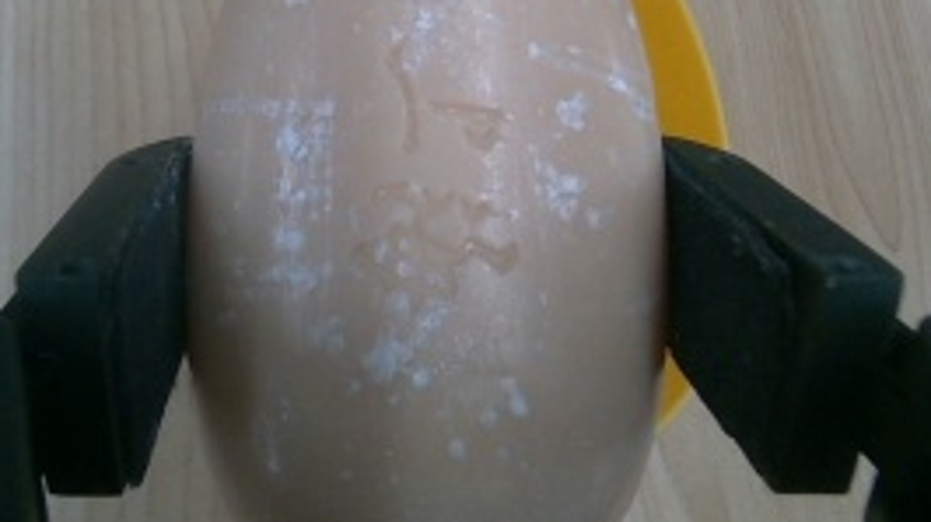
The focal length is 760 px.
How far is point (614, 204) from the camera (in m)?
0.08
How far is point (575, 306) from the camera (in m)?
0.08
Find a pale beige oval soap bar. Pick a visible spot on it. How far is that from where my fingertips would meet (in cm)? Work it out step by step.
Where the fingertips would meet: at (419, 198), depth ≈ 11.2 cm
Pale beige oval soap bar: at (428, 180), depth ≈ 7.5 cm
Forward = object depth − fingertip depth = 7.5 − 11.2 = -3.7 cm
Right of the fingertips ≈ -0.2 cm
Down from the fingertips ≈ -0.4 cm
Straight-line distance = √(forward² + right² + down²) = √((-3.7)² + (-0.2)² + (-0.4)²) = 3.7 cm
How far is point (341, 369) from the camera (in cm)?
7.3
